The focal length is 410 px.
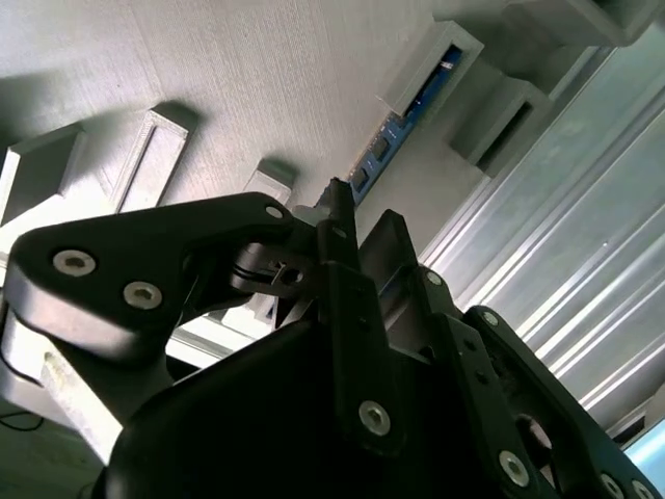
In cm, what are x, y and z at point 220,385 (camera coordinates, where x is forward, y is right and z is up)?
(6.7, -1.8, -2.3)

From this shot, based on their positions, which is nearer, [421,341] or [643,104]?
[421,341]

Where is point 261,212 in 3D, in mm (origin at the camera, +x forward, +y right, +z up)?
(110, -19, 9)

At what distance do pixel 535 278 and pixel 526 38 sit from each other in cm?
12.0

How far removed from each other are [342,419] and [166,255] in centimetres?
4.7

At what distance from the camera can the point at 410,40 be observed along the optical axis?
16.0cm

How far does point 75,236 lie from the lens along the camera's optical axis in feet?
0.251

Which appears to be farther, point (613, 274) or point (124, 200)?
point (613, 274)

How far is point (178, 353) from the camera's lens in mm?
237

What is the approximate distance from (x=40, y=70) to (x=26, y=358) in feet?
0.456

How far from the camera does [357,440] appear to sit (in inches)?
2.44

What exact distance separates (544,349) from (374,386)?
21.4cm

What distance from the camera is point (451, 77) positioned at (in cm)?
14.4

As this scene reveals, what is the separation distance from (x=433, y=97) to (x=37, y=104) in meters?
0.158

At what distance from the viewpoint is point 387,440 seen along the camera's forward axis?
64mm

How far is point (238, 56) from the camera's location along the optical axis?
0.526ft

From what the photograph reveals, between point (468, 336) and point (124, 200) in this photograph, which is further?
point (124, 200)

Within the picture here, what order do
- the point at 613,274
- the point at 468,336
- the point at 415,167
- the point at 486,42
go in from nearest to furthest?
1. the point at 468,336
2. the point at 486,42
3. the point at 415,167
4. the point at 613,274

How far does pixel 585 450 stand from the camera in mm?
85

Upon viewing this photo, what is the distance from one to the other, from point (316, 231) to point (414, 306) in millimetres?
35

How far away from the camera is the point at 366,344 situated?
0.082 metres

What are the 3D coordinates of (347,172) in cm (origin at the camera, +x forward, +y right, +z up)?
(18.5, 0.7, 3.3)

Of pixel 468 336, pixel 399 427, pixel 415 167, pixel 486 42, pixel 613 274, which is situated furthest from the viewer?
pixel 613 274
